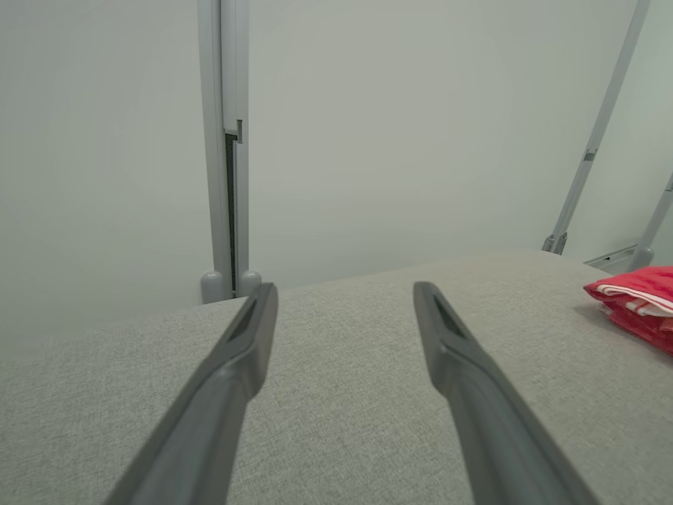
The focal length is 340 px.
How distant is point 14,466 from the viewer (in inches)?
6.65

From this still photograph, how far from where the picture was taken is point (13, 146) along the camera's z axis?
44.1 centimetres

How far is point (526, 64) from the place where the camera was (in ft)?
2.48

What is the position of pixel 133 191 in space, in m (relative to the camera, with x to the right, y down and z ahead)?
(-0.303, -0.092, 0.527)

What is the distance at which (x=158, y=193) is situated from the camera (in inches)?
21.42

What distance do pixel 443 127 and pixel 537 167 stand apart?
381 millimetres

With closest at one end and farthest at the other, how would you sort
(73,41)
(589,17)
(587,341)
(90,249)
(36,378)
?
1. (36,378)
2. (587,341)
3. (73,41)
4. (90,249)
5. (589,17)

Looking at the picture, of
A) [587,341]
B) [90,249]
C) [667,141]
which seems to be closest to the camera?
[587,341]

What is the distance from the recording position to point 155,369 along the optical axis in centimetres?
24.3

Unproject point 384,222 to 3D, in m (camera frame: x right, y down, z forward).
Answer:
(0.107, -0.066, 0.756)

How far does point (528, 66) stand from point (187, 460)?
0.95 meters

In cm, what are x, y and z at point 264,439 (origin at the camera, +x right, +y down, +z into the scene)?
(-4.1, 10.6, 19.2)

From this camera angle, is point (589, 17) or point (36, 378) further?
point (589, 17)

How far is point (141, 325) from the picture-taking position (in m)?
0.30

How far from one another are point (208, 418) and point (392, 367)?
207 mm

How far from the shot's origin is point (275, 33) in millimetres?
518

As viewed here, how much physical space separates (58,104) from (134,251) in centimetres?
22.2

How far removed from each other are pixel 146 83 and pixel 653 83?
4.493ft

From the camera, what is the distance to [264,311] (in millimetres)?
92

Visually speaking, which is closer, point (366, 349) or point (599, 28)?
point (366, 349)

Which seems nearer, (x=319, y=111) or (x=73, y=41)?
(x=73, y=41)

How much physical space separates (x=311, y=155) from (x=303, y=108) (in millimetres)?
78

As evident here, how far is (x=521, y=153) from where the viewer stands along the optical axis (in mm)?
865
